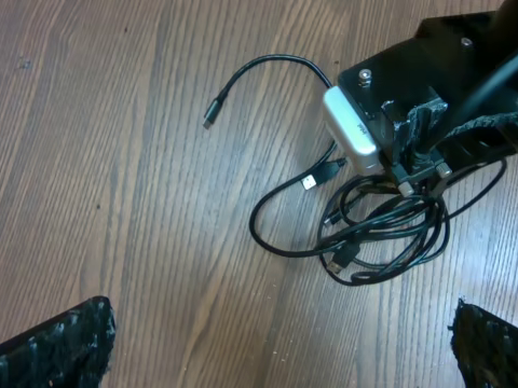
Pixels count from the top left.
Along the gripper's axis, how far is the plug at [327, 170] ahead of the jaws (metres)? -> 0.262m or so.
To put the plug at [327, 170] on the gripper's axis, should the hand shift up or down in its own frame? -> Shift down.
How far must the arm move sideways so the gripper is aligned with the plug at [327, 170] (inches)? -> Approximately 1.5in to the right.
